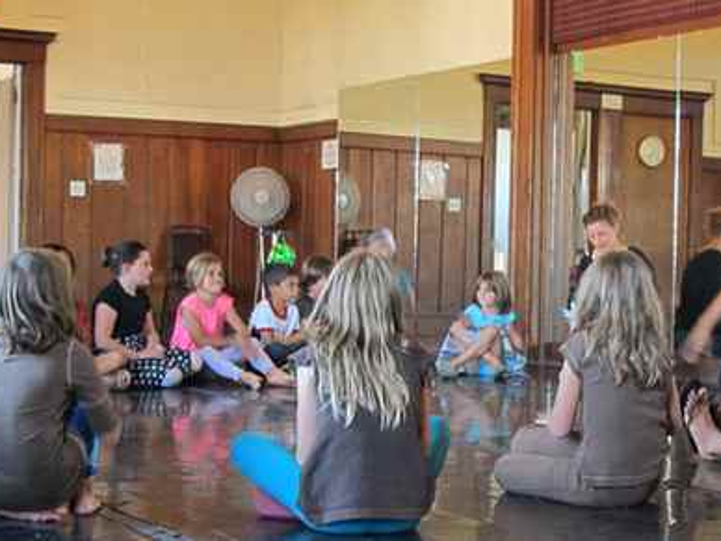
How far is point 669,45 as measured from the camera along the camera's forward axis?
29.2 ft

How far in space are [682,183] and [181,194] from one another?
5.94m

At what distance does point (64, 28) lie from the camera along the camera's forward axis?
1303 cm

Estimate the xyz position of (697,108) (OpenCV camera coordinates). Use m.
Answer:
(2.00, -0.96, 8.65)

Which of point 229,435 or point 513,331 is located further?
point 513,331

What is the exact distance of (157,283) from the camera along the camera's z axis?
13.3 metres

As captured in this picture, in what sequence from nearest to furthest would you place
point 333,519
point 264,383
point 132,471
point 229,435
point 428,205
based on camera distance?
1. point 333,519
2. point 132,471
3. point 229,435
4. point 264,383
5. point 428,205

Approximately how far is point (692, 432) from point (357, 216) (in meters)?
7.29

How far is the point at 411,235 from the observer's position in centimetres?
1187

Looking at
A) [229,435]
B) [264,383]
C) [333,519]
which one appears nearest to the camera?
[333,519]

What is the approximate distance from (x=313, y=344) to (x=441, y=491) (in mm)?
1109

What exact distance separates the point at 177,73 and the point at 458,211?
3495mm

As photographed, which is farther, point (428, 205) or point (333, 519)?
point (428, 205)

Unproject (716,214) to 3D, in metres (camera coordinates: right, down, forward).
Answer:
(2.06, -0.32, 8.44)

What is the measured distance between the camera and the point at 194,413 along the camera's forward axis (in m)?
6.78

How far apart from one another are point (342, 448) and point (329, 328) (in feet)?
1.03

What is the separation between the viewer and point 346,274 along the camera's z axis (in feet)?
12.6

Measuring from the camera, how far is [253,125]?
45.4ft

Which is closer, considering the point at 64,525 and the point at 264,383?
the point at 64,525

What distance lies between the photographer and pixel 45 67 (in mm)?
12971

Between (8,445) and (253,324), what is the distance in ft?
15.7

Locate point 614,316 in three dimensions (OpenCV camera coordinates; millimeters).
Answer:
(712, 131, 4119)

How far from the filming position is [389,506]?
3907 mm
